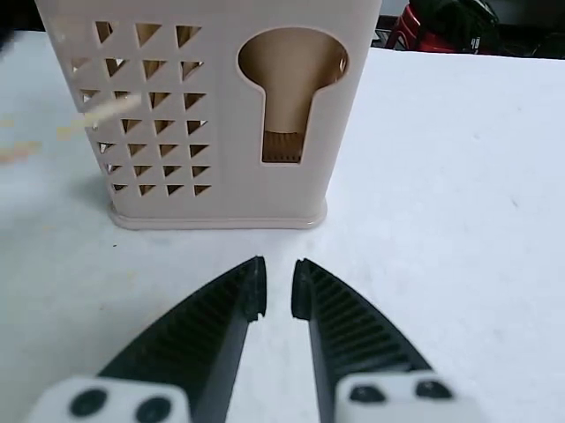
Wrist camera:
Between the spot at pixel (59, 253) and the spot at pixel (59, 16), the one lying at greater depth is the spot at pixel (59, 253).
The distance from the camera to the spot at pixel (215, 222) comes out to 25 centimeters.
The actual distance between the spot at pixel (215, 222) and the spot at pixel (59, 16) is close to 13 centimeters.
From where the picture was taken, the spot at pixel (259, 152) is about 21 centimeters away.
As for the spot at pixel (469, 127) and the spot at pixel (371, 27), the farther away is the spot at pixel (469, 127).
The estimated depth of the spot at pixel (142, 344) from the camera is 9 centimeters.
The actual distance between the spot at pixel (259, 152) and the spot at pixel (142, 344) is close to 13 centimeters.
